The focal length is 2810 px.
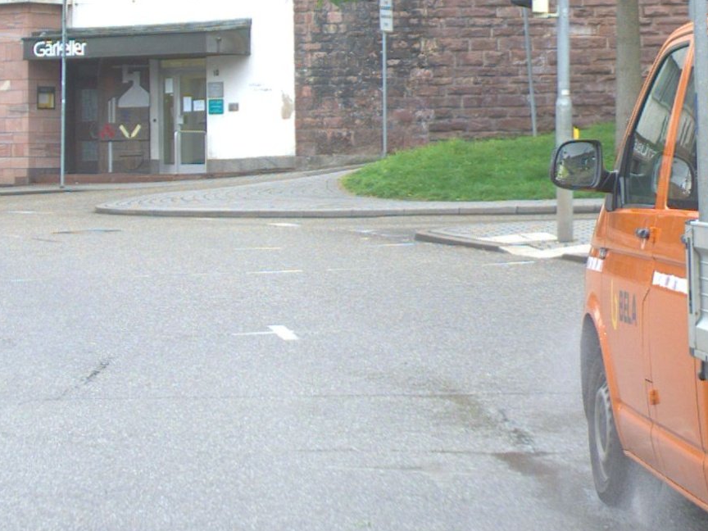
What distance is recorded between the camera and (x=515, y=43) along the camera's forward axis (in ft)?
176

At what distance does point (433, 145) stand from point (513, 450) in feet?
103

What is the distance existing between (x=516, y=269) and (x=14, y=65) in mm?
36093

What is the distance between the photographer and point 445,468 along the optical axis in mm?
12156

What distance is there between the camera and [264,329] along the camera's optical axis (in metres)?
19.3

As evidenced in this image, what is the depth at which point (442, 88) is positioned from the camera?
5375 cm

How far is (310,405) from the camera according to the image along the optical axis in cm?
1508

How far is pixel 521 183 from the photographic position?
39.2 meters

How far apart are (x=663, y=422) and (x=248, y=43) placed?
151 ft

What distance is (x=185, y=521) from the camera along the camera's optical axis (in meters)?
10.7

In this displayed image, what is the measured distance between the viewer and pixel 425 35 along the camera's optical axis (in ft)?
177

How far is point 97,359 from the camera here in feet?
57.9

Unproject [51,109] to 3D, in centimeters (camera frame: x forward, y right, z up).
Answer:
(5872, -634, 325)

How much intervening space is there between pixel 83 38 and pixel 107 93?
656 cm

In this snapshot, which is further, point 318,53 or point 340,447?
point 318,53

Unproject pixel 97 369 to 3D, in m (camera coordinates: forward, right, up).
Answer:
(17.16, -1.57, -0.63)

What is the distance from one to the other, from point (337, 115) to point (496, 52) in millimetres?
3410

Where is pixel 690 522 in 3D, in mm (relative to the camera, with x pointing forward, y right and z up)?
(9790, 1168, -886)

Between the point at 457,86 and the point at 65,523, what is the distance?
43.2m

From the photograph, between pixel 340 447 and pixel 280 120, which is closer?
pixel 340 447
